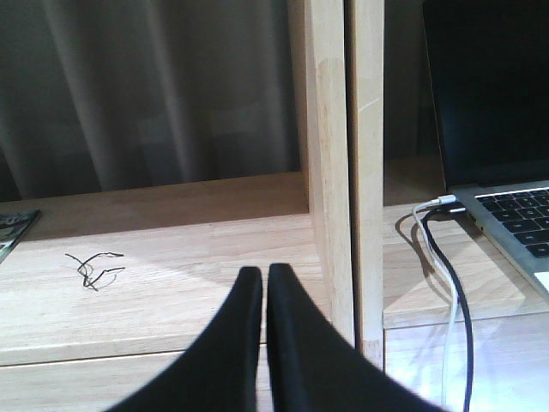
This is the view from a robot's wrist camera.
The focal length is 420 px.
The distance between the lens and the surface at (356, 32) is 248 mm.
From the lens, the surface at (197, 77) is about 631 mm away.
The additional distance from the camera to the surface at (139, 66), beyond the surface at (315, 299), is 266 mm.
